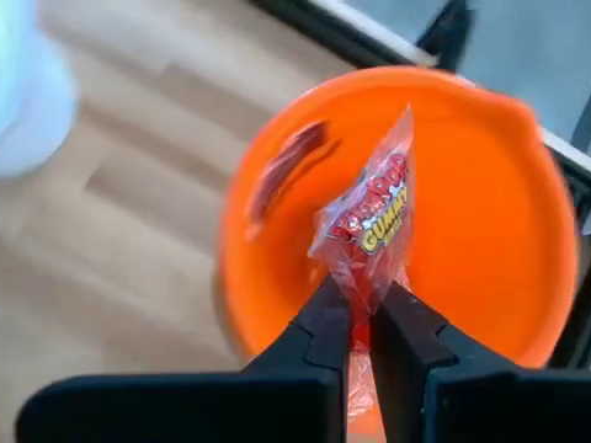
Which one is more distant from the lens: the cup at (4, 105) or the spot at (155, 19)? the spot at (155, 19)
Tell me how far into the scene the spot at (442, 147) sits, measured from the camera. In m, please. 0.217 m
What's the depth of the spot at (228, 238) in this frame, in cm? 17.0 cm
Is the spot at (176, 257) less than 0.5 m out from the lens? yes
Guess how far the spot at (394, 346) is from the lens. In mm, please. 74 mm
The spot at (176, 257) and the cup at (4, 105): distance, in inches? 5.3 in
